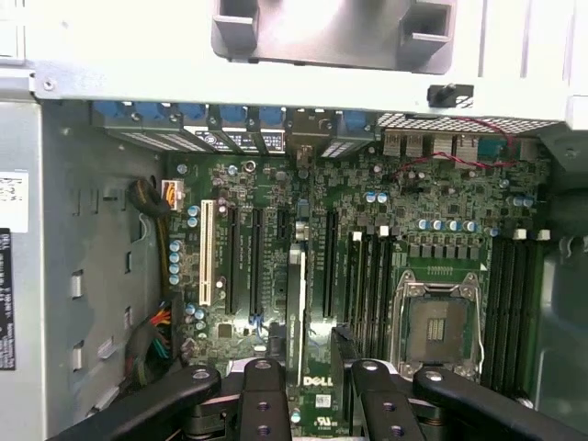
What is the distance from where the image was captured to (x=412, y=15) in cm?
27.8

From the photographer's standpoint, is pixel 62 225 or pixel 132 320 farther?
pixel 132 320

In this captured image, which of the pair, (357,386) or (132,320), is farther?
(132,320)

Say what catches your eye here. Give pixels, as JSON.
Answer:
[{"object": "gpu", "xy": [298, 303]}]

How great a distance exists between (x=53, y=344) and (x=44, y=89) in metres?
0.114

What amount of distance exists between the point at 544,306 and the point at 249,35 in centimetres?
33.7

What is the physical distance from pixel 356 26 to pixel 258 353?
0.960 feet

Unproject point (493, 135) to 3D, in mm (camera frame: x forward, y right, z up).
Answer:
(270, 151, 67)

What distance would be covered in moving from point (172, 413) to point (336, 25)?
316mm

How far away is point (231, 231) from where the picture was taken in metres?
0.298

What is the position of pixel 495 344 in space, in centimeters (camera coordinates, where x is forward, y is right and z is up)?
(31.4, 17.8, -10.6)

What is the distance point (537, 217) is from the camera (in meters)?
0.307

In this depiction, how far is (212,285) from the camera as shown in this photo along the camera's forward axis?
0.975 ft

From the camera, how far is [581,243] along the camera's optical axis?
27.5 centimetres

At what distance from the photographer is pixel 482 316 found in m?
0.313

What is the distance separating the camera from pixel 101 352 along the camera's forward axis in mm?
213

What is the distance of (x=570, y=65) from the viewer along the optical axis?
1.047ft

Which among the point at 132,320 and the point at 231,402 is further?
the point at 132,320
